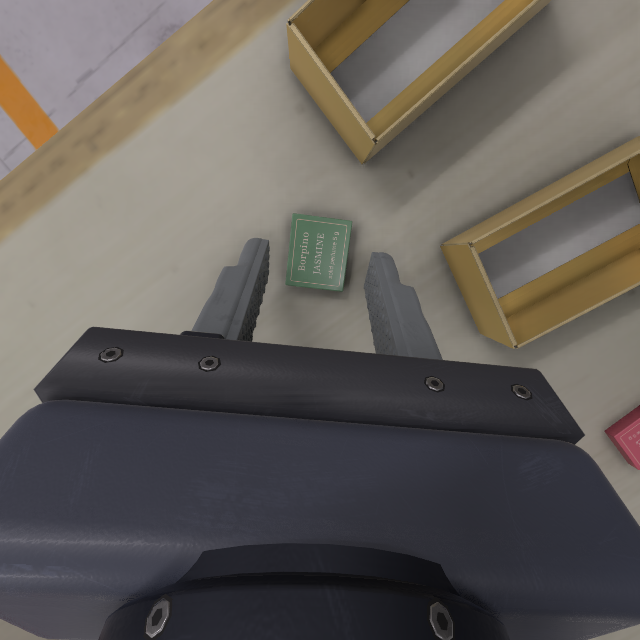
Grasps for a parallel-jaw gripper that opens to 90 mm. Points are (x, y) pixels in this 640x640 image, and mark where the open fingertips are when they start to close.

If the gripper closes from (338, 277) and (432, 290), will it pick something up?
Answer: No

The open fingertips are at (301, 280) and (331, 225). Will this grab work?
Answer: No

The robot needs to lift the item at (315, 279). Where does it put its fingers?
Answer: [[268, 250], [367, 257]]

